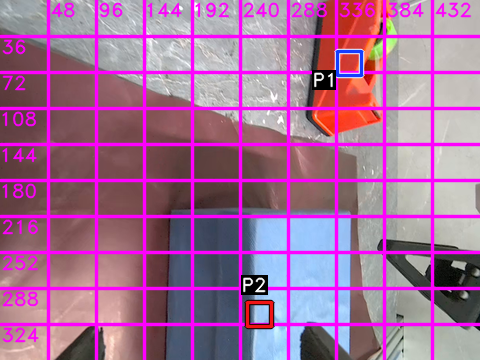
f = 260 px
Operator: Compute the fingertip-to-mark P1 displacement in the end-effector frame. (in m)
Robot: 0.169 meters to the right / 0.077 meters up / 0.262 meters forward
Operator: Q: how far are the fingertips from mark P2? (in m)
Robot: ~0.050 meters
